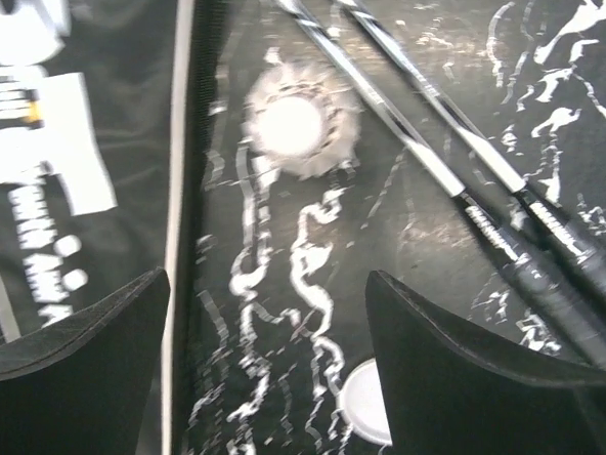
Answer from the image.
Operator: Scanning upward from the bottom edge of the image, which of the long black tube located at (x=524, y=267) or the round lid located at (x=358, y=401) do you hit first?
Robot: The round lid.
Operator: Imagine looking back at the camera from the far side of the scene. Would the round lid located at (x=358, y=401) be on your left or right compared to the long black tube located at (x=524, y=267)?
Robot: Right.
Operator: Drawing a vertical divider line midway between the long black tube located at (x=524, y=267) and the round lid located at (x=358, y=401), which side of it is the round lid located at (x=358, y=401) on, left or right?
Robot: Left.
